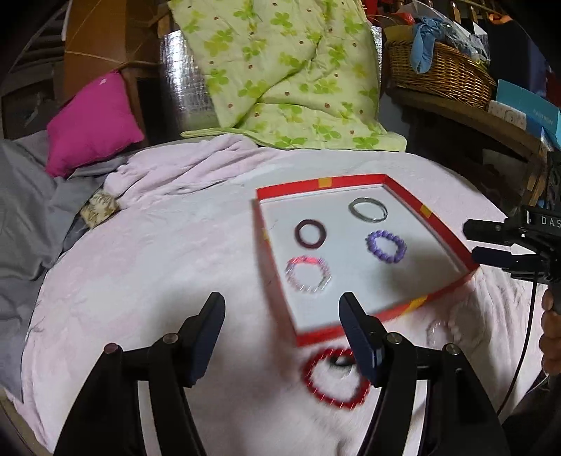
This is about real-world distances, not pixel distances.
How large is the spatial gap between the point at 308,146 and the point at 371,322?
64.0 cm

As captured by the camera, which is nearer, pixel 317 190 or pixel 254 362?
pixel 254 362

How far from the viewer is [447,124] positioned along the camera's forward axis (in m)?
0.75

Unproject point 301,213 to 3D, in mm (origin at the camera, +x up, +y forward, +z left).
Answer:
(43, 332, -33)

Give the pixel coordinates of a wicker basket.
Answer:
(438, 70)

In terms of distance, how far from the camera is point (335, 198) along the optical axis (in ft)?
1.18

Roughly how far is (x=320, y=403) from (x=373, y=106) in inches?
40.13

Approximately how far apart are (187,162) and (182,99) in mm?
570

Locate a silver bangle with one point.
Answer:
[368,209]

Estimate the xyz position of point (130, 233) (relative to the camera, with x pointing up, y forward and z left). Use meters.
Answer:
(0.014, 0.340, 0.287)

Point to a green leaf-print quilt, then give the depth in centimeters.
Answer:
(288, 77), 69.1 centimeters

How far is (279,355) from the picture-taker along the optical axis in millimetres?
178

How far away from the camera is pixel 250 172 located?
516 millimetres

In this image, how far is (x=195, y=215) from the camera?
36.1 centimetres

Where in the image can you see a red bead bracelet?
(335, 379)

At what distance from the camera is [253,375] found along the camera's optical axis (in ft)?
0.54

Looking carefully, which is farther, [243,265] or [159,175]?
[159,175]

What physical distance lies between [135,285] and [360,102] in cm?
95.9

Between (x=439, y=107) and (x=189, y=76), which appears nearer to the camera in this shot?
(x=439, y=107)

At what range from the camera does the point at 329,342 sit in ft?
0.60

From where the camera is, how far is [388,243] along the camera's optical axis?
0.27 meters

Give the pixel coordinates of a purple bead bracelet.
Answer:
(386, 246)

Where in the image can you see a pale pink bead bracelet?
[308, 274]
